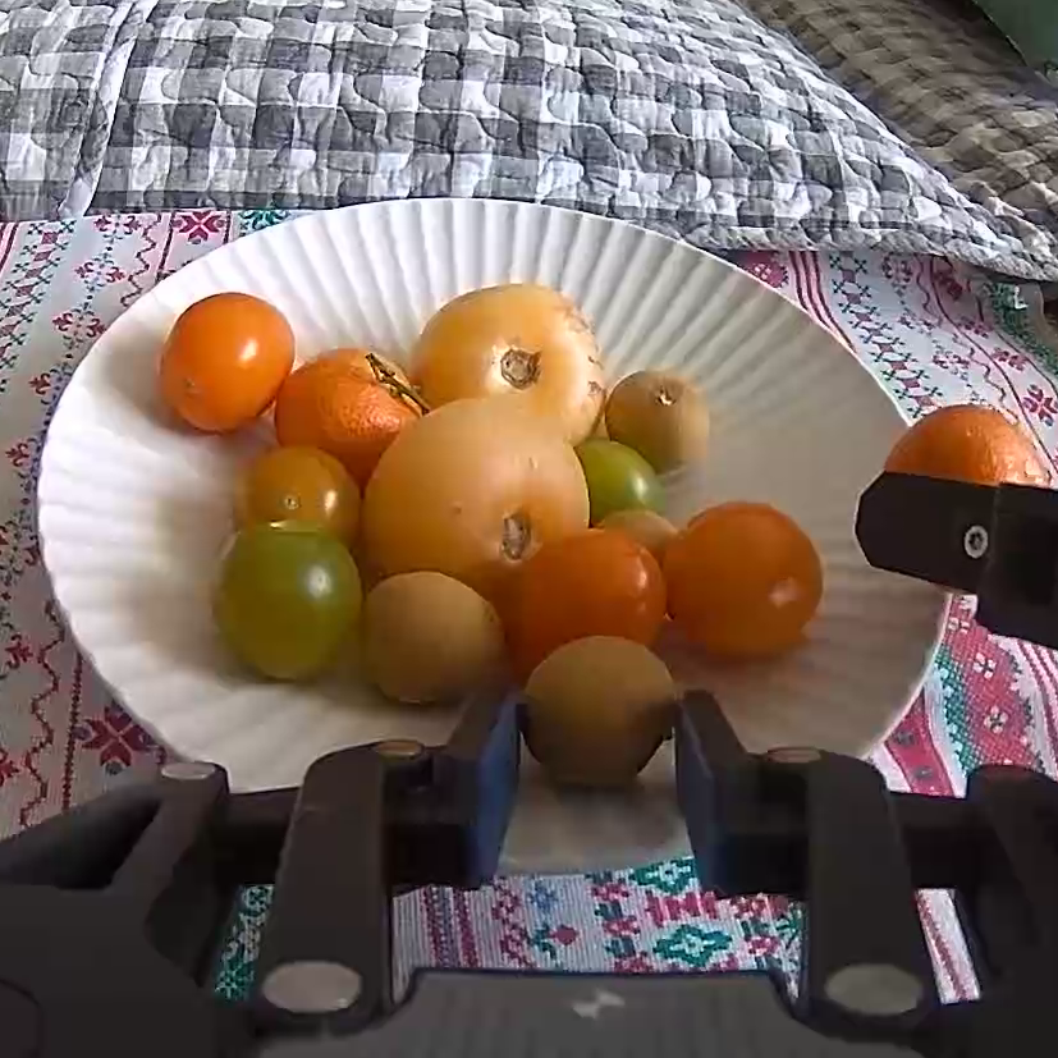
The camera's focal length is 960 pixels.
Q: How far apart, point to point, are the white ribbed plate near (x=137, y=497) and the orange tomato near (x=741, y=566)? Roughly is fine.
A: About 13 cm apart.
Q: How far away does the white ribbed plate sit from the point where this was shot? Roughly is fine.
A: Roughly 20 cm.
Q: the depth at the orange tomato near (x=741, y=566)? Roughly is fine.
A: Looks like 19 cm.
Q: Please work out how wide the orange tomato near (x=741, y=566) is. Roughly is fine.
A: Close to 3 cm.
